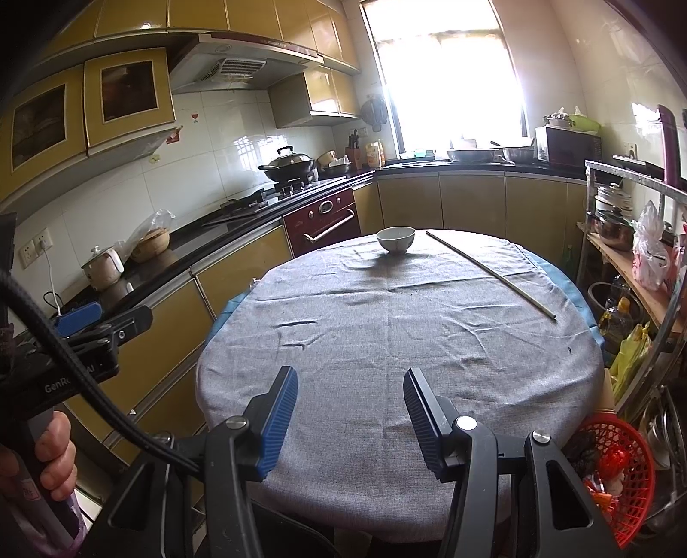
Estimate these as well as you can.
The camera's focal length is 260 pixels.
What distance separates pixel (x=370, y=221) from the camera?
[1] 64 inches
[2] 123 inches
[1] 64 inches

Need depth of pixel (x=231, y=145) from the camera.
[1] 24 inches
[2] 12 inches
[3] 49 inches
[3] 49 inches

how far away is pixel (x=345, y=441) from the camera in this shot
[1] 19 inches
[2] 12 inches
[2] 12 inches

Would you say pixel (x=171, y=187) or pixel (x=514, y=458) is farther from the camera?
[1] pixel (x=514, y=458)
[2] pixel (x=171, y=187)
[2] pixel (x=171, y=187)

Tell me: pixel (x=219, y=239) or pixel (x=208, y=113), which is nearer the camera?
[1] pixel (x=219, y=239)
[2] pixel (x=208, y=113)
[1] pixel (x=219, y=239)

